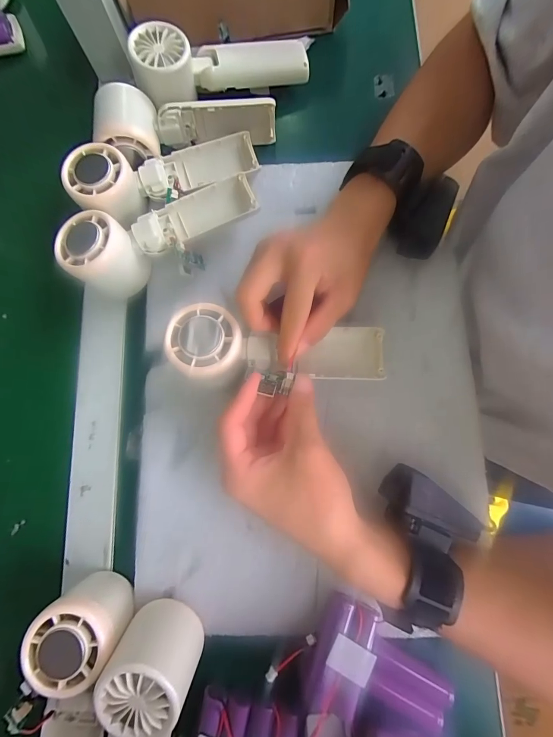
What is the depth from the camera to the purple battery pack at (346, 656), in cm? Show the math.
Edge pixels: (359, 600), (320, 715)
Real span across the view ≈ 8.6 cm
Span in pixels = √((359 − 320)² + (715 − 600)²) = 121 px
Focal length ≈ 340 px
Depth = focal length × real span ÷ span in pixels = 340 × 8.6 ÷ 121 = 24.2 cm
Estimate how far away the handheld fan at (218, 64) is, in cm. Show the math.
Edge pixels: (131, 69), (302, 42)
Real span across the view ≈ 16.3 cm
Span in pixels = √((302 − 131)² + (69 − 42)²) = 173 px
Depth = focal length × real span ÷ span in pixels = 340 × 16.3 ÷ 173 = 32.0 cm
